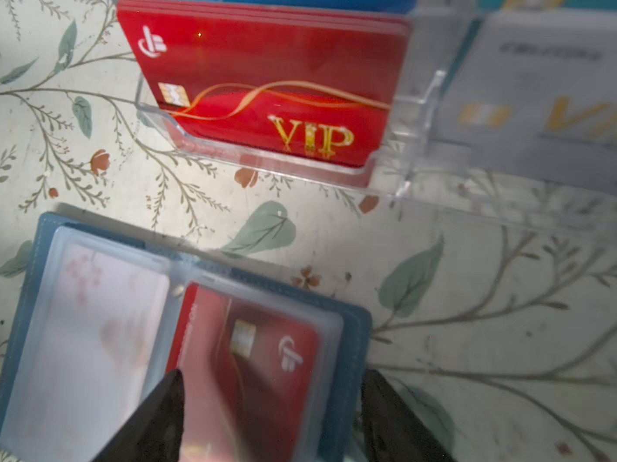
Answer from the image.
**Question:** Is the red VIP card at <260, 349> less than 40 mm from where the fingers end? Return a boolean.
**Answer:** True

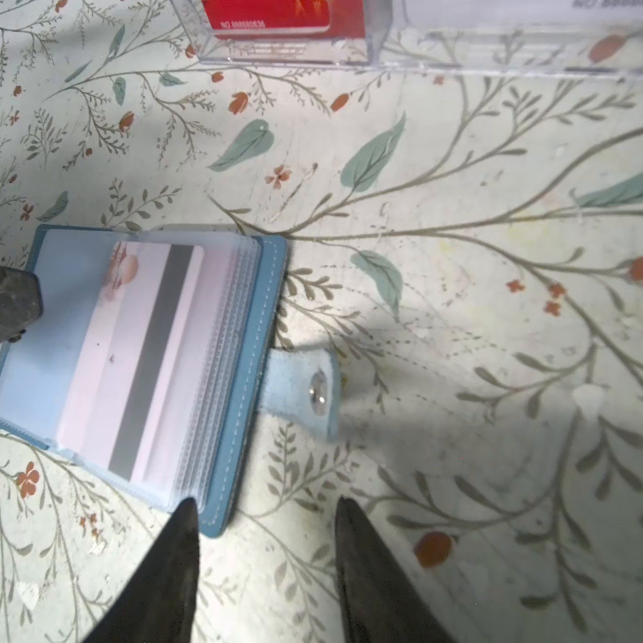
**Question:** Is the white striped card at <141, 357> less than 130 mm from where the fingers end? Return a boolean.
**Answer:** True

